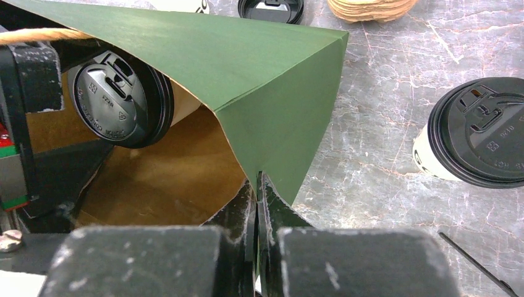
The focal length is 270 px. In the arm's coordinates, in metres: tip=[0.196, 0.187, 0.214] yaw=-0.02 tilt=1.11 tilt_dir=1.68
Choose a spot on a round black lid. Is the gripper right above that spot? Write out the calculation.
Round black lid: at (481, 119)
Going straight down, the gripper lands at: (299, 194)
Offset right in the image ≈ 0.156 m
Offset up in the image ≈ 0.052 m
Image right, in the arm's axes = (cos(yaw), sin(yaw)) = (cos(-0.02), sin(-0.02)) = (1.000, -0.020)
Image up, in the arm's axes = (-sin(yaw), cos(yaw)) = (0.020, 1.000)
Move = offset right × image right + offset up × image up = 0.156 × (1.000, -0.020) + 0.052 × (0.020, 1.000) = (0.157, 0.049) m
New position = tip + move = (0.196, 0.187) + (0.157, 0.049) = (0.353, 0.236) m
Distance to move = √(0.157² + 0.049²) = 0.164 m
Lined up (within 0.02 m)? 0.164 ≥ 0.02, so no
